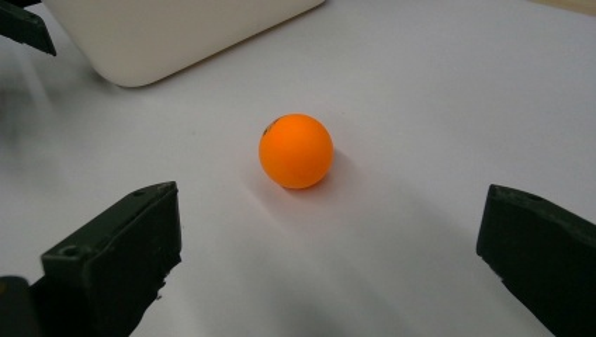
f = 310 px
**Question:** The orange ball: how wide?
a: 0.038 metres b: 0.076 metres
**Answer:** a

